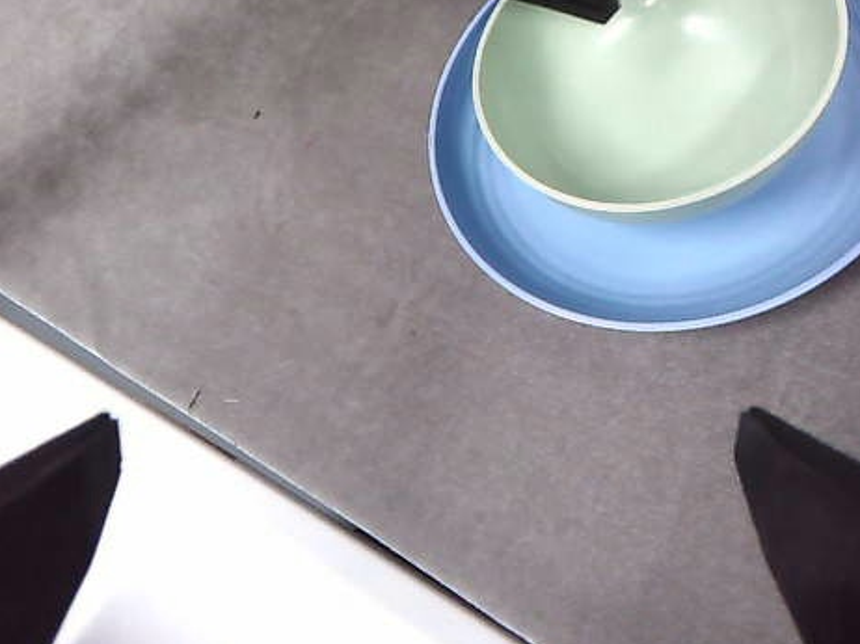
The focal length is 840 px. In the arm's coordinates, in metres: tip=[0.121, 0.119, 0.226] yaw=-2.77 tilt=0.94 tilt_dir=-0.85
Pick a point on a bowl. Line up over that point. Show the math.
Bowl: pixel (665, 53)
Spot straight below the gripper: (688, 585)
Error right in the image ≈ 0.023 m, after correcting for the viewing angle (in raw pixels, the point is left of the landing spot)
Error up in the image ≈ 0.219 m
Image right, in the arm's axes = (cos(yaw), sin(yaw)) = (cos(-2.77), sin(-2.77)) = (-0.932, -0.363)
Image up, in the arm's axes = (-sin(yaw), cos(yaw)) = (0.363, -0.932)
Move = error right × image right + error up × image up = 0.023 × (-0.932, -0.363) + 0.219 × (0.363, -0.932) = (0.058, -0.212) m
Goal = tip + move = (0.121, 0.119) + (0.058, -0.212) = (0.179, -0.093) m
Length of the move = √(0.058² + (-0.212)²) = 0.220 m
Lined up before the move (within 0.02 m)? 0.220 ≥ 0.02, so no
